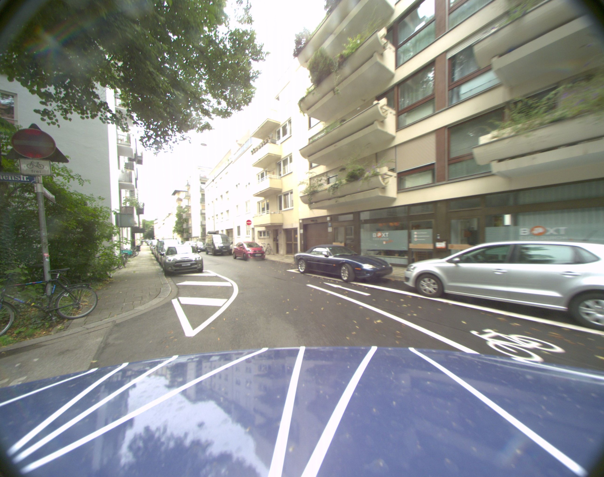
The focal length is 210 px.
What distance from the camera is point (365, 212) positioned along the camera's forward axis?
36.1 ft

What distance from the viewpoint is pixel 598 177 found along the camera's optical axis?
206 inches

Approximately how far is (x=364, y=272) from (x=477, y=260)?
293 cm

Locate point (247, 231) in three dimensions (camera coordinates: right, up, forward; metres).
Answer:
(-6.76, 1.18, 25.75)

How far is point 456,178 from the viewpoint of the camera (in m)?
7.88

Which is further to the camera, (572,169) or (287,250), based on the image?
(287,250)

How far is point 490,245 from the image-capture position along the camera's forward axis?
7045 mm

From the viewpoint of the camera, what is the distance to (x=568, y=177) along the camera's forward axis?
18.4 ft

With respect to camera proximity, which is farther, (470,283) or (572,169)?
(572,169)

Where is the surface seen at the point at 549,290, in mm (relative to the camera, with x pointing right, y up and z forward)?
(4254, -861, 3669)

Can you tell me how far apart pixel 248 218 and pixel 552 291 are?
2430 cm

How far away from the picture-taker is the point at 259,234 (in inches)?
871

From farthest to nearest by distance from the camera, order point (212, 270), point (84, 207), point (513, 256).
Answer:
point (212, 270) → point (84, 207) → point (513, 256)

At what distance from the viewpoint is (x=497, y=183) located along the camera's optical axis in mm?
6738

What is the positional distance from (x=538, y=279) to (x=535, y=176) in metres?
3.83

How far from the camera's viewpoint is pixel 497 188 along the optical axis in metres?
6.75

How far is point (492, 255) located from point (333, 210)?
27.5ft

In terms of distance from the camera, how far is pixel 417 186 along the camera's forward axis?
29.9 ft

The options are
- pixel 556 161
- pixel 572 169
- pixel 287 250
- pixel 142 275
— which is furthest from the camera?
pixel 287 250

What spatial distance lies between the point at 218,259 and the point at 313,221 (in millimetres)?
9356

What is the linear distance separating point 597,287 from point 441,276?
2148mm

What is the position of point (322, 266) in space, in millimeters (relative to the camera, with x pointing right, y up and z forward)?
(741, -978, 8150)

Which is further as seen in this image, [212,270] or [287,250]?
[287,250]
